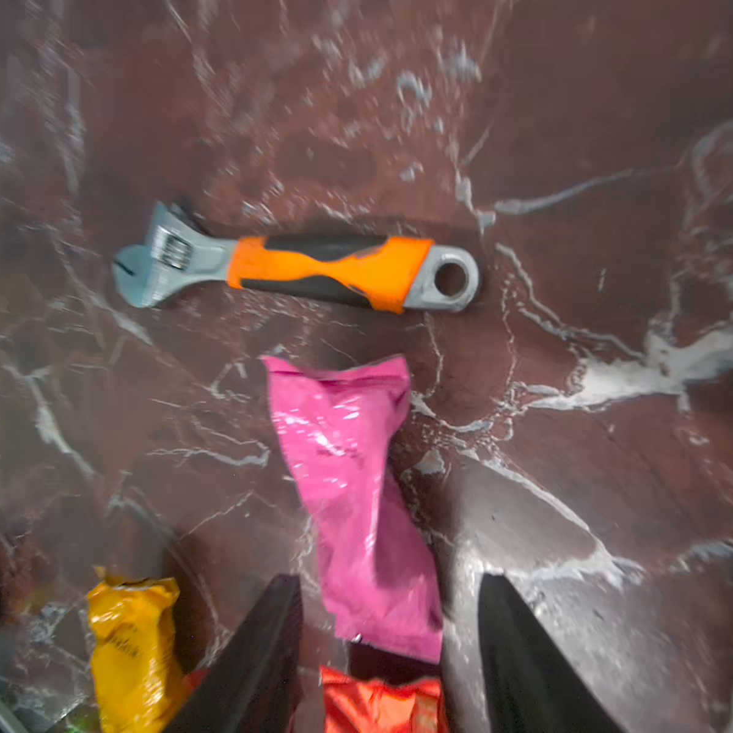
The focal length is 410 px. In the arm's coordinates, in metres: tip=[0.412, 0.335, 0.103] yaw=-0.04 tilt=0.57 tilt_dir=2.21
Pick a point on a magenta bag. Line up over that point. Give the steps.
Magenta bag: at (357, 481)
Where the gripper would land: (464, 486)
Gap right in the image ≈ -0.027 m
Gap up in the image ≈ 0.010 m
Image right, in the arm's axes = (cos(yaw), sin(yaw)) = (cos(-0.04), sin(-0.04)) = (0.999, -0.040)
Image up, in the arm's axes = (-sin(yaw), cos(yaw)) = (0.040, 0.999)
Move = gap right · image right + gap up · image up = -0.027 · (0.999, -0.040) + 0.010 · (0.040, 0.999) = (-0.027, 0.011) m
New position = tip + move = (0.412, 0.335) + (-0.027, 0.011) = (0.385, 0.346) m
Distance to move = √((-0.027)² + 0.011²) = 0.029 m
Lined up before the move (within 0.02 m)? 0.029 ≥ 0.02, so no
